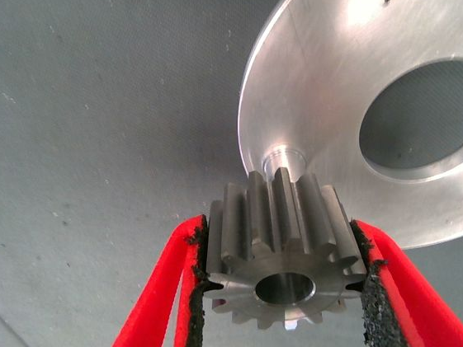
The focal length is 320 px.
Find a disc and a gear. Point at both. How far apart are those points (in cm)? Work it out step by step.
Disc: at (375, 74), depth ≈ 10.4 cm
Gear: at (285, 264), depth ≈ 7.5 cm
Offset in the image plane ≈ 6.1 cm
Depth offset = 10.4 - 7.5 = 2.9 cm
Straight-line distance = √(offset in the image plane² + depth offset²) = √(6.1² + 2.9²) = 6.8 cm
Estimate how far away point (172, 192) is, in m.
0.138
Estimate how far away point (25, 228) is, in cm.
14.9
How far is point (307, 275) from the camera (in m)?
0.078
